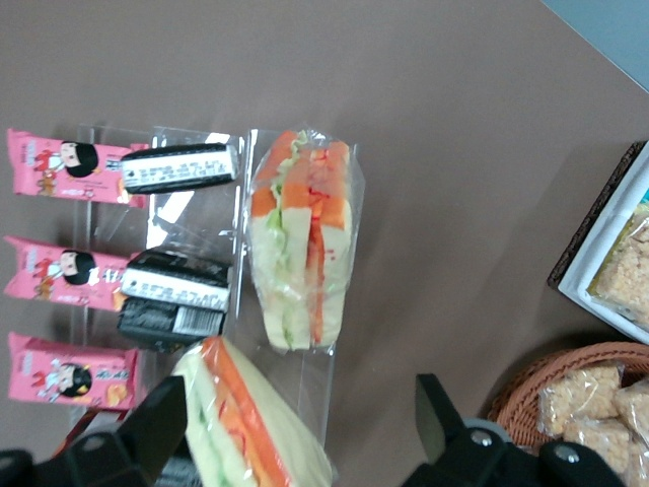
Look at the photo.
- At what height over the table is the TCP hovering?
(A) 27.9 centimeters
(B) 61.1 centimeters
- (A) 27.9 centimeters
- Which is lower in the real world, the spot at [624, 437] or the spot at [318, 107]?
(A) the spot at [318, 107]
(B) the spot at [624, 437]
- (A) the spot at [318, 107]
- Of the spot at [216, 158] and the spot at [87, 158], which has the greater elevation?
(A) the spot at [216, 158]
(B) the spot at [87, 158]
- (A) the spot at [216, 158]
